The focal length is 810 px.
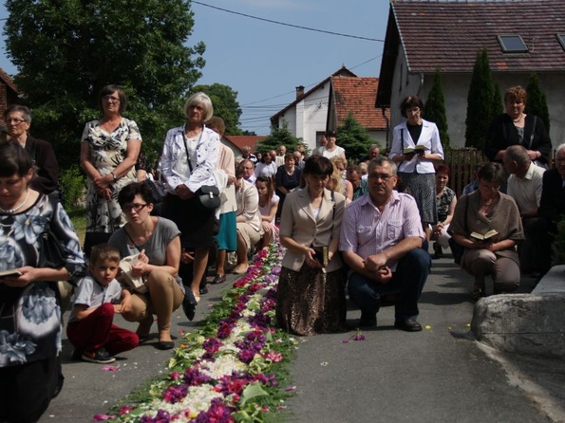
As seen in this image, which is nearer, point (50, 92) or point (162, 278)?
point (162, 278)

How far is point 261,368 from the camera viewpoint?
6057 millimetres

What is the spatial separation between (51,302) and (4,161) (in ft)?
3.07

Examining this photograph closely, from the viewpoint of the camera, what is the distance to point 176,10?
36.2m

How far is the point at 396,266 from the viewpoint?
7.38m

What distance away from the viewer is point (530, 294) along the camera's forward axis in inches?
268

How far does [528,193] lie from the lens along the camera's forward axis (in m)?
9.91

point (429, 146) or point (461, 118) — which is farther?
point (461, 118)

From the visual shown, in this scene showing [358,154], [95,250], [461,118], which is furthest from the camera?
[358,154]

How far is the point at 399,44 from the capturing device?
114ft

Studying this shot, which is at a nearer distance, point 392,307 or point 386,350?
point 386,350

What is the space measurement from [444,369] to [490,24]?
92.8 feet

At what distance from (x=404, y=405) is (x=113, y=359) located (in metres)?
2.45

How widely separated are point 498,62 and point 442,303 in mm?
23003

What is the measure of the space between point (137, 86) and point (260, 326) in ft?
97.8

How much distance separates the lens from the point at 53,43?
109ft

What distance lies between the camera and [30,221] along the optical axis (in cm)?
494

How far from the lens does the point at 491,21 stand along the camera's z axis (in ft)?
106

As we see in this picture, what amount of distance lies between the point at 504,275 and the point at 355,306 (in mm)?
1571

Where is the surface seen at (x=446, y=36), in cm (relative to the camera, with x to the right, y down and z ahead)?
(639, -681, 3137)

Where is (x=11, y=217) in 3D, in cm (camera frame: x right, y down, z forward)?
(-166, 4, 491)

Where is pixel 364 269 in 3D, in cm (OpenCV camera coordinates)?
(74, 53, 730)

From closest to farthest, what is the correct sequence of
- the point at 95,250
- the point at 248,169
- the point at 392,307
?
1. the point at 95,250
2. the point at 392,307
3. the point at 248,169
